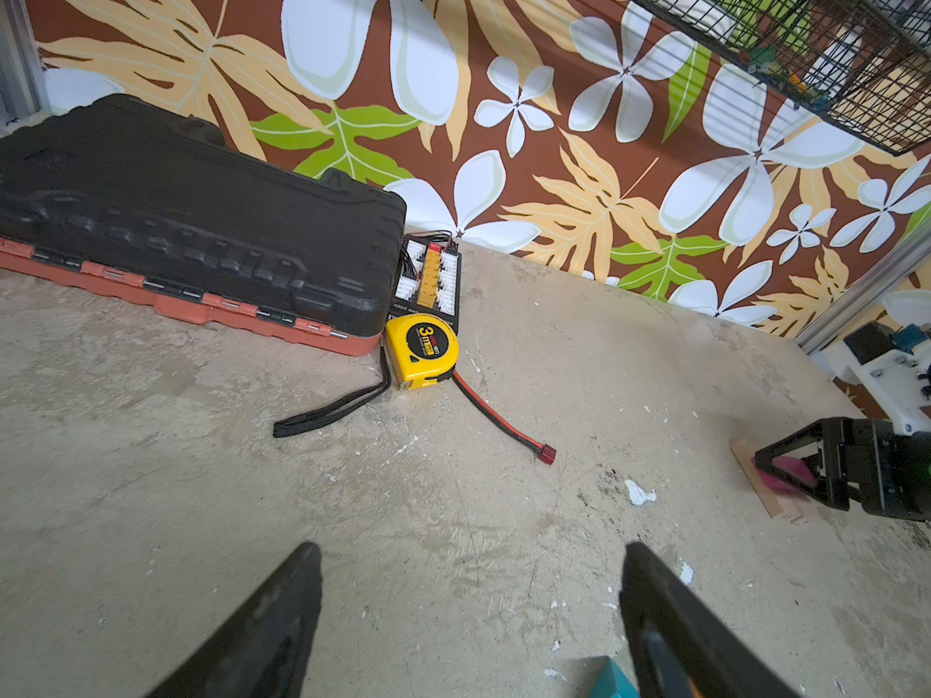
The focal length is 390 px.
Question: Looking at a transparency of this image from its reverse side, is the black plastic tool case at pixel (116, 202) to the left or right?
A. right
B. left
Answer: A

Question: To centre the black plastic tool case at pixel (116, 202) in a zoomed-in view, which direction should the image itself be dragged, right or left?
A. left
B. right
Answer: B

